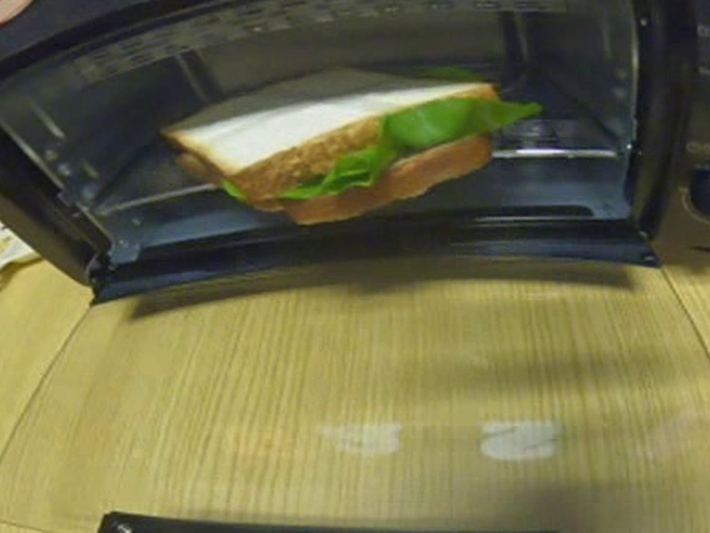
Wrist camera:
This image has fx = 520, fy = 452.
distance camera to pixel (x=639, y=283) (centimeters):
22.1
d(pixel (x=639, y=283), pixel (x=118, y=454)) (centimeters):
27.4
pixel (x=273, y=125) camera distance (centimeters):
21.6
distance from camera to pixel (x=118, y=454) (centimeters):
23.2
